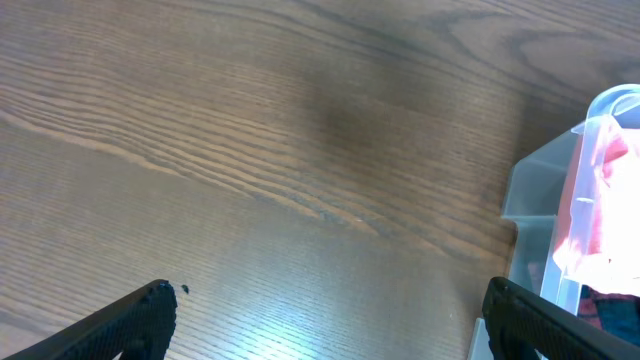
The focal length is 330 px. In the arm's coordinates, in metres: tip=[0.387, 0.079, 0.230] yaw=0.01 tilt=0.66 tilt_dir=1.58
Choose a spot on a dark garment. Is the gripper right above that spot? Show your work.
Dark garment: pixel (610, 310)
Where the gripper would land: (320, 260)
Offset right in the image ≈ 0.224 m
Offset up in the image ≈ -0.033 m
Image right, in the arm's axes = (cos(yaw), sin(yaw)) = (cos(0.01), sin(0.01)) = (1.000, 0.010)
Image up, in the arm's axes = (-sin(yaw), cos(yaw)) = (-0.010, 1.000)
Move = offset right * image right + offset up * image up = 0.224 * (1.000, 0.010) + (-0.033) * (-0.010, 1.000) = (0.224, -0.031) m
New position = tip + move = (0.387, 0.079) + (0.224, -0.031) = (0.611, 0.048) m
Length of the move = sqrt(0.224^2 + (-0.031)^2) = 0.226 m
Lined up (within 0.02 m)? 0.226 >= 0.02, so no
